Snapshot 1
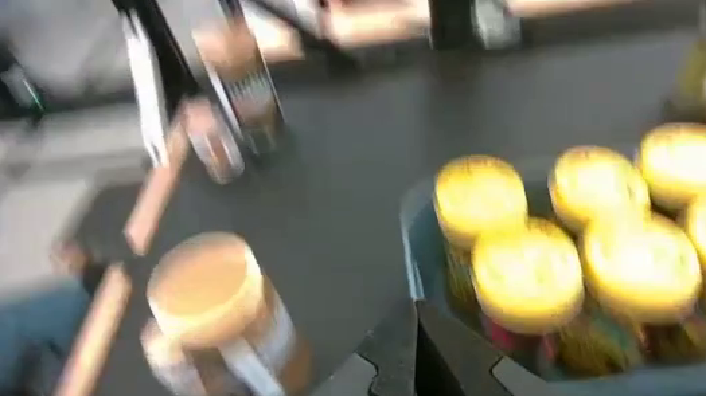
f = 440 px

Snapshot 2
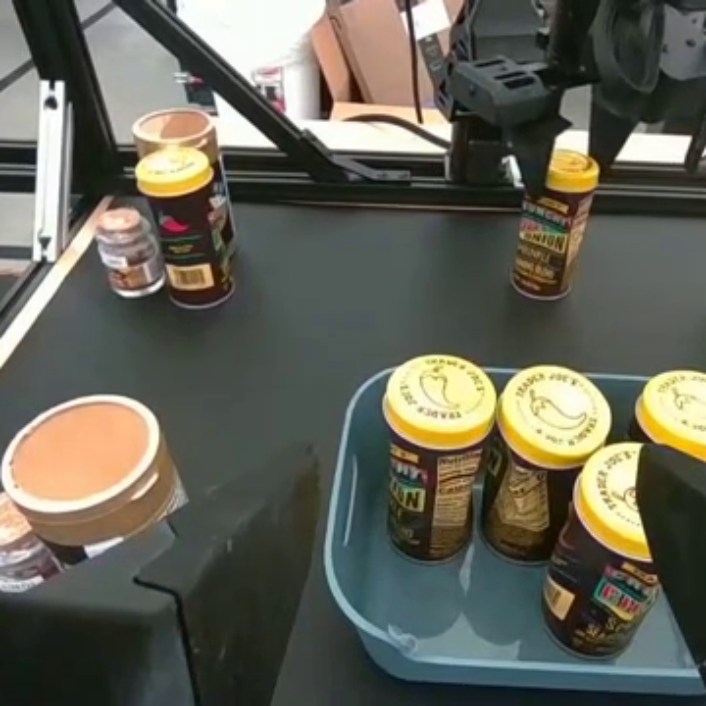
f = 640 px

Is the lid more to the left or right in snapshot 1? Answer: right
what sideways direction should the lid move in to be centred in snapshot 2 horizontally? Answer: left
